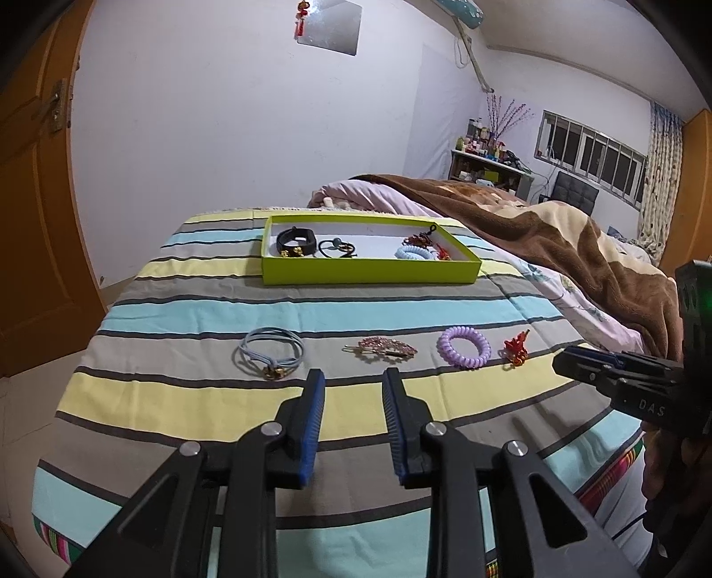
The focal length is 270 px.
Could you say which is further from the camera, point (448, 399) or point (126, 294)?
point (126, 294)

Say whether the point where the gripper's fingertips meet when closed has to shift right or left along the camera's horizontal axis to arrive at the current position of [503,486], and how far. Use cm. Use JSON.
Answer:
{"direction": "right", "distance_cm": 4.2}

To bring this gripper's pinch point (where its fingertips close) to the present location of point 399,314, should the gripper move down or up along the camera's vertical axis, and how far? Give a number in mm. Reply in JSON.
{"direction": "up", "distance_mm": 26}

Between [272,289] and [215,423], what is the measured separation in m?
0.16

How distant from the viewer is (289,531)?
106 mm

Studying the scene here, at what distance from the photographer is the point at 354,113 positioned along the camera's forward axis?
4.379 feet

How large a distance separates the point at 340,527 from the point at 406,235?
0.43 meters

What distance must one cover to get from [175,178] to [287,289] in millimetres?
1118

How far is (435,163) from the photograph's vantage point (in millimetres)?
2060

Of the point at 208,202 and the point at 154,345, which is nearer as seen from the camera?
the point at 154,345

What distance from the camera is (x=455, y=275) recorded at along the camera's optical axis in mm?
337

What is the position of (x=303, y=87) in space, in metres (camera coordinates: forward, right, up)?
(1.058, -0.252, 1.118)

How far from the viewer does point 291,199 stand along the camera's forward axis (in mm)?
1421

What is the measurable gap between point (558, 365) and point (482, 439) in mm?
82

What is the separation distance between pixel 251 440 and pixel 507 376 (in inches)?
9.13

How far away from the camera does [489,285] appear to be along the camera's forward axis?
356 millimetres

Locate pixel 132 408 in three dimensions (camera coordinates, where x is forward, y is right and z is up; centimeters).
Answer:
(14.2, -16.2, -7.6)

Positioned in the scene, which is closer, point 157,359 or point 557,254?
point 157,359

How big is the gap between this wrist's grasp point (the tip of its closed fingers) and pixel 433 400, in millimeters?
97

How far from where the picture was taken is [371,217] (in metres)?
0.43

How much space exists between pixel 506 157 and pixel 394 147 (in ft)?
3.63

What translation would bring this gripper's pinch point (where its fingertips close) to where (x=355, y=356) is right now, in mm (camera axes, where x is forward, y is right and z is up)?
(93, 3, -7)

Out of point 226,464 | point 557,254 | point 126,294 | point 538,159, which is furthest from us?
point 538,159

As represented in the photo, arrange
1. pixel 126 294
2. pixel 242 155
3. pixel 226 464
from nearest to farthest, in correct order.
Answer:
pixel 226 464 → pixel 126 294 → pixel 242 155

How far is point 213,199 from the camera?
113.0 centimetres

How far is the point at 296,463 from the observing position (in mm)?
67

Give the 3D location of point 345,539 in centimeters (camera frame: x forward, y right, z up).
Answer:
(10.6, -0.4, -12.4)
